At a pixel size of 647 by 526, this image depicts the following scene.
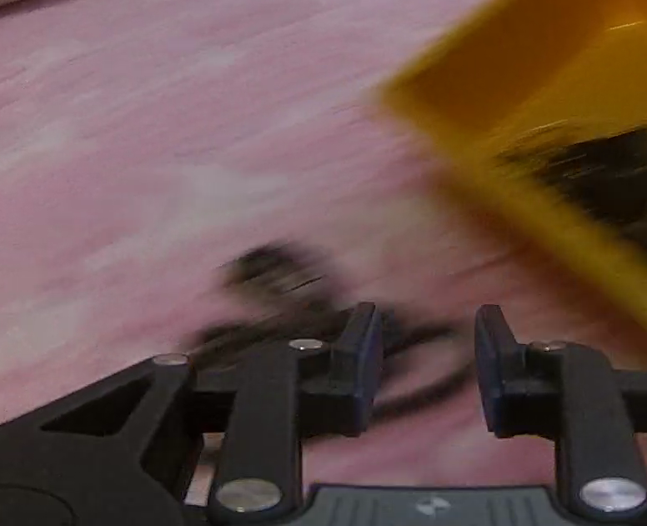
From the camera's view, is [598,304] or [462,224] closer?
[598,304]

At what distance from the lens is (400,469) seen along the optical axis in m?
0.206

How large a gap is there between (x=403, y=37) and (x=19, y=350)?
380mm

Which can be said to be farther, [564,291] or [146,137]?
[146,137]

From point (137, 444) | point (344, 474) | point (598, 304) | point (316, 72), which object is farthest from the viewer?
point (316, 72)

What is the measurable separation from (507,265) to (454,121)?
10.9 cm

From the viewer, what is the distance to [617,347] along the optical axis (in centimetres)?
23.1

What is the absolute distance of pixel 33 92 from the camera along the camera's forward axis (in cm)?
46.3

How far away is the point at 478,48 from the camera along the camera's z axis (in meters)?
0.338

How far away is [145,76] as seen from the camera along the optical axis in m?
0.469

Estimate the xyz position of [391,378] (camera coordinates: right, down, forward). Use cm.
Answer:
(2.6, 4.6, 24.2)

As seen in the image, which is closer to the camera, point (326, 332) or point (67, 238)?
point (326, 332)

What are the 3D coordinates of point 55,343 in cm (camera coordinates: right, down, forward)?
(-12.5, 4.0, 27.0)

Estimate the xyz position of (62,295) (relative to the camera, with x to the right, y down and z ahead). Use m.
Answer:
(-0.132, 0.020, 0.295)

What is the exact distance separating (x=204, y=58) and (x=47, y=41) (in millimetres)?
188

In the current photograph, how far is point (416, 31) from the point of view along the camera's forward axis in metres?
0.495

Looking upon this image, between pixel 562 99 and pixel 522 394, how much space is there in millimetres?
299

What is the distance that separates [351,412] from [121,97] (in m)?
0.410

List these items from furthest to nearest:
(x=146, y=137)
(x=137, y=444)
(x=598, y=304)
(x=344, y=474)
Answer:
(x=146, y=137) → (x=598, y=304) → (x=344, y=474) → (x=137, y=444)

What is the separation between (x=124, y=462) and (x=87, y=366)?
0.205m

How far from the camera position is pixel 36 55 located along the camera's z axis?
0.514 metres

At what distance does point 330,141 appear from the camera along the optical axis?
1.247ft

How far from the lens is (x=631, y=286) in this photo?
0.668 ft
